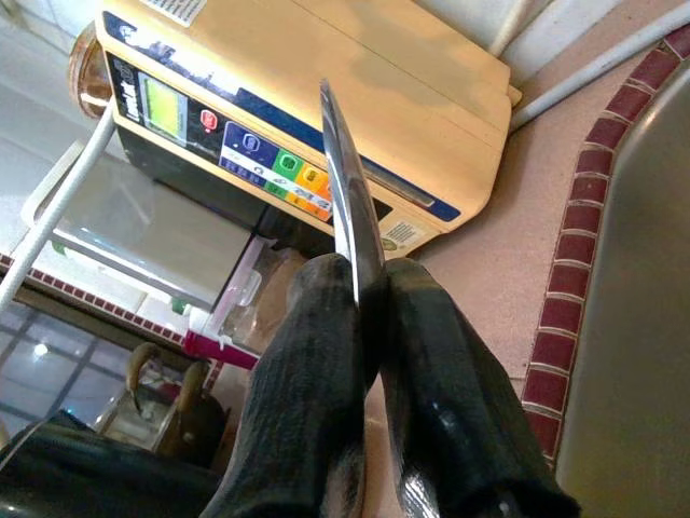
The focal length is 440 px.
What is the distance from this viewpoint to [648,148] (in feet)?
0.771

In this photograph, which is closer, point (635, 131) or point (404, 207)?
point (635, 131)

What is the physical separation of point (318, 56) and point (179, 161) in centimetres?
18.3

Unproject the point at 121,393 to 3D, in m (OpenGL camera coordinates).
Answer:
(-0.306, -0.194, -0.596)

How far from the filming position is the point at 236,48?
25.6 centimetres

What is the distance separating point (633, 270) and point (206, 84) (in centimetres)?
27.3

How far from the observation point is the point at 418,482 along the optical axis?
6.4 cm

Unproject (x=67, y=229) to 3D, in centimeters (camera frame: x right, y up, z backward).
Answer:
(-28.0, 2.5, -43.8)

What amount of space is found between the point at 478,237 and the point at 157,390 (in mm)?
560

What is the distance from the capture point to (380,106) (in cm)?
27.7

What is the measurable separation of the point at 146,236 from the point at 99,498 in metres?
0.258

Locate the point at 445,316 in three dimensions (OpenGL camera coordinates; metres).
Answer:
(0.017, -0.010, -0.070)

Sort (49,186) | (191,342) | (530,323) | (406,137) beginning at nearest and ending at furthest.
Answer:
(530,323), (406,137), (49,186), (191,342)

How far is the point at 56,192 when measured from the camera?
42.4cm

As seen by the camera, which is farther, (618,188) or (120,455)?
(120,455)

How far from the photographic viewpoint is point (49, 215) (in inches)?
15.24

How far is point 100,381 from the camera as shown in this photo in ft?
2.831

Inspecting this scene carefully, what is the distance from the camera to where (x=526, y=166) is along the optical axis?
0.994 feet

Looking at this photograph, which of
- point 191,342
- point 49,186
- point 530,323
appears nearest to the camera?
point 530,323

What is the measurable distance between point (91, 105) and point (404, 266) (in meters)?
0.471

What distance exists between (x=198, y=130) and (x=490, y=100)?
216mm

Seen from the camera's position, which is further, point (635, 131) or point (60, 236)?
point (60, 236)

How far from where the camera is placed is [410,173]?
281 millimetres
